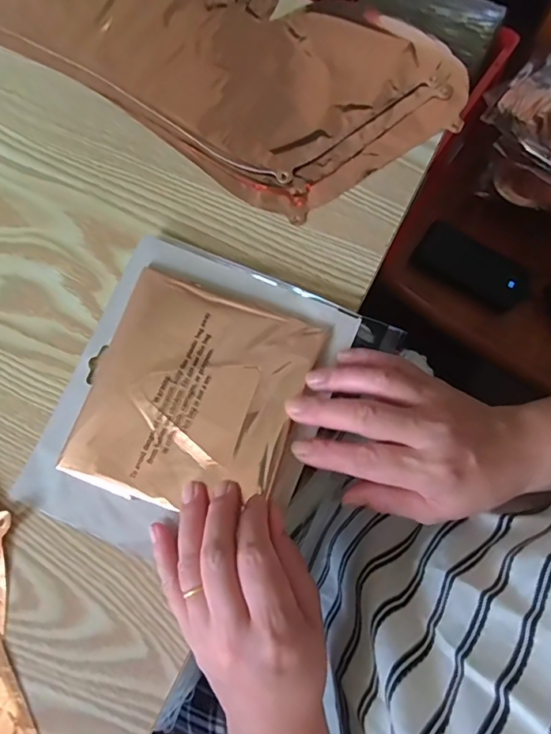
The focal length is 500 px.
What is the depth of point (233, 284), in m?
0.31
